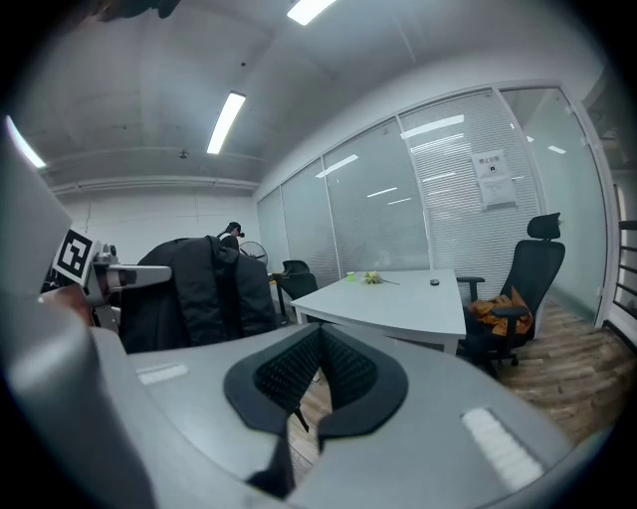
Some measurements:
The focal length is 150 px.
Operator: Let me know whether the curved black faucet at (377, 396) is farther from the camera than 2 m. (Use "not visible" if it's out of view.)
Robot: not visible
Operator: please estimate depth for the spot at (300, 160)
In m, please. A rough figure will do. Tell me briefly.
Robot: Seen from the camera, the spot at (300, 160) lies at a depth of 2.2 m.
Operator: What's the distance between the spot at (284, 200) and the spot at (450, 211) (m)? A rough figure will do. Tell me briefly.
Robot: Taking depth into account, the spot at (284, 200) and the spot at (450, 211) are 2.5 m apart.
